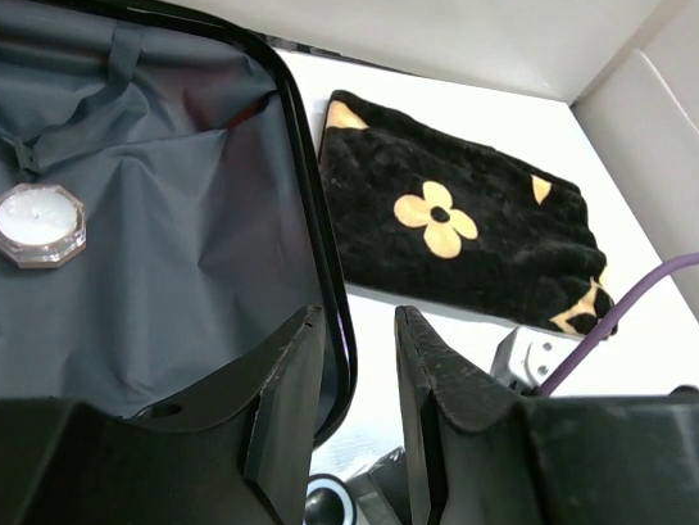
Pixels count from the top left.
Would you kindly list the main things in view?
Open grey-lined case, small jar, folded patterned cloth, cable, gripper jaws.
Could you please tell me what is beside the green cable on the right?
The cable on the right is actually purple, and there is a small white and dark object beside it.
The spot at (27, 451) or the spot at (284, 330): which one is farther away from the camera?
spot at (284, 330)
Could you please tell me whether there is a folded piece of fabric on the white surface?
Yes, there is a folded piece of fabric lying on the white surface.
